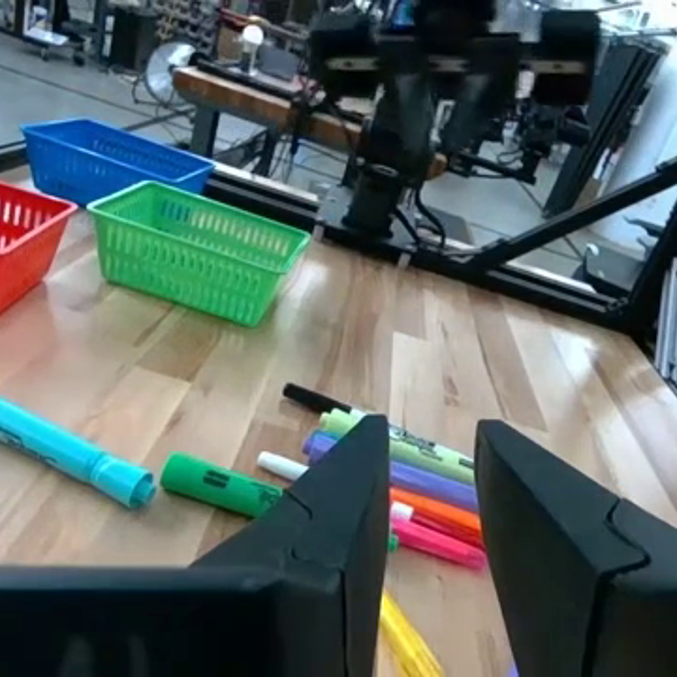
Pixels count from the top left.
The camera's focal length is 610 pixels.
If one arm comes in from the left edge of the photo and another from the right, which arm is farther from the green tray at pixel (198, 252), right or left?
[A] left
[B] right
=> [B] right
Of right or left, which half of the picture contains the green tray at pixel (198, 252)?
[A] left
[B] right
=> [A] left
